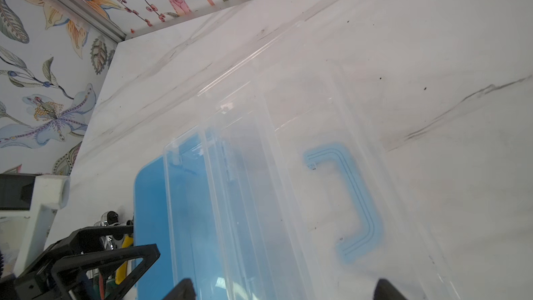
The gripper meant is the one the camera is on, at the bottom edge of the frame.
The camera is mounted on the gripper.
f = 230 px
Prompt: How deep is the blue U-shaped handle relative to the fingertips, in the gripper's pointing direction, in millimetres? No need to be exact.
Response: The blue U-shaped handle lies ahead of the gripper tips, along the gripper axis, by 123 mm.

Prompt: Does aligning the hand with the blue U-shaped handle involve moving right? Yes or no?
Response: yes

